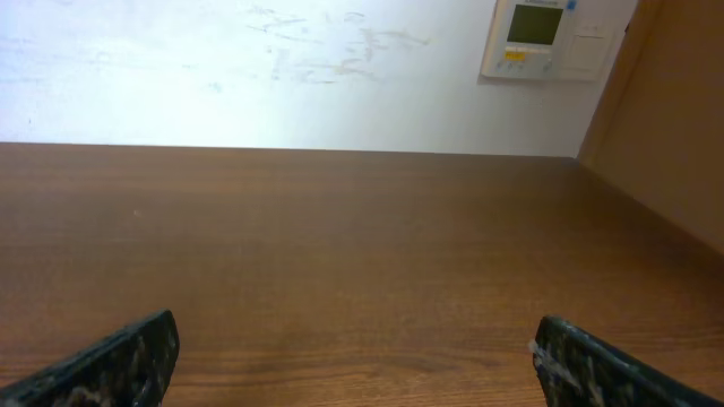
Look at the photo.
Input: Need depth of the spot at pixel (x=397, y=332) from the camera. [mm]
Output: roughly 310 mm
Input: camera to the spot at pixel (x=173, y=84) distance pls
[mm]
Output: roughly 539 mm
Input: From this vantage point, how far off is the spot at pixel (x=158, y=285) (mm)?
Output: roughly 331 mm
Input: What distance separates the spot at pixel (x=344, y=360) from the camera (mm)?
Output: roughly 283 mm
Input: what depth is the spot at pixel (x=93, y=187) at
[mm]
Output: roughly 461 mm
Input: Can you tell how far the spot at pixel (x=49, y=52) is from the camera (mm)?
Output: roughly 495 mm
